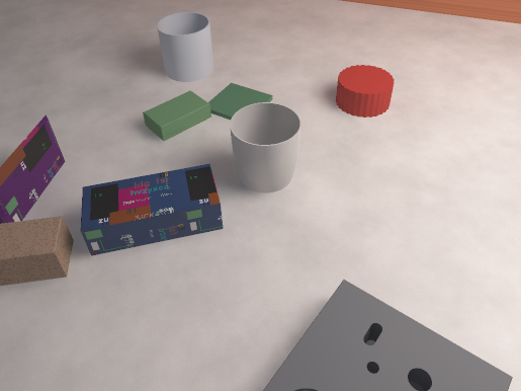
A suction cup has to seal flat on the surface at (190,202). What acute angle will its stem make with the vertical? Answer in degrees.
1°
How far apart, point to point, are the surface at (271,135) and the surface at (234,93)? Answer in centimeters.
11.4 cm
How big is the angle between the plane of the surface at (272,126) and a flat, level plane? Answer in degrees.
87°
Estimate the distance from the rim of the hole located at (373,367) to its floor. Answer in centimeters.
1.3 cm
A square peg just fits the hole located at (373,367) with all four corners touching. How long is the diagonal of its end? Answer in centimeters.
0.7 cm
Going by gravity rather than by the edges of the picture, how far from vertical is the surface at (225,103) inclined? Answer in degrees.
90°
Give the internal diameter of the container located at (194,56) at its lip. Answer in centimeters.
6.0 cm
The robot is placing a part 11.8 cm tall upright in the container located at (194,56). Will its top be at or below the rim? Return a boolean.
false
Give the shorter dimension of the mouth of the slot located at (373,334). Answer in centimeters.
0.8 cm
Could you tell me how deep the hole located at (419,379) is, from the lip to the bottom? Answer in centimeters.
1.9 cm
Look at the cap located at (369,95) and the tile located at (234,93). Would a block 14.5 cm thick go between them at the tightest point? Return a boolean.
false
